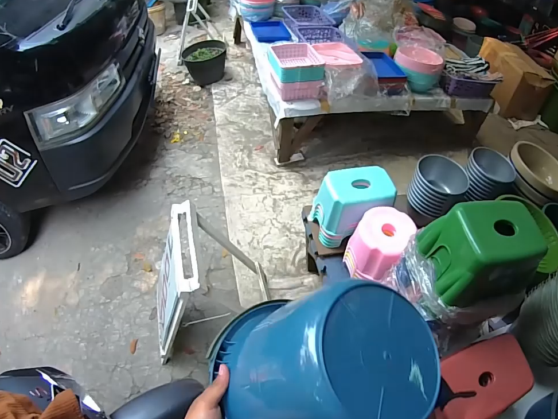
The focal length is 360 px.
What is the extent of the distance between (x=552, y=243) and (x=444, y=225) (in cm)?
66.4

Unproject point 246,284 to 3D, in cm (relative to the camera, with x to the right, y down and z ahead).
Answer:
(-15.4, 34.4, 161.5)

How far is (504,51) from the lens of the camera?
2531 millimetres

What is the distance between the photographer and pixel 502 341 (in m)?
0.66

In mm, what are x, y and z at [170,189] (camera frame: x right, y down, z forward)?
(-647, -125, 2034)

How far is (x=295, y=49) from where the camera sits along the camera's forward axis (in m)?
1.84

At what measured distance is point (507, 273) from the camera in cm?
60.0

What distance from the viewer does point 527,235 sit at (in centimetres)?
60.9

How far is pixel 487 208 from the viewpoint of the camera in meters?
0.64

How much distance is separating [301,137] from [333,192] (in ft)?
3.01

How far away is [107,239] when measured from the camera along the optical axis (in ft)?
5.96

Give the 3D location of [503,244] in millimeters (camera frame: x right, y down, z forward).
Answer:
(439, 60, 591)

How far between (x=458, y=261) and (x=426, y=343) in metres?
0.30

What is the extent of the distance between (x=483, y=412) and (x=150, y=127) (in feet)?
8.17

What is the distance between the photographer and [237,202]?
77.00 inches

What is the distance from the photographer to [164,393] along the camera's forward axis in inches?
31.85
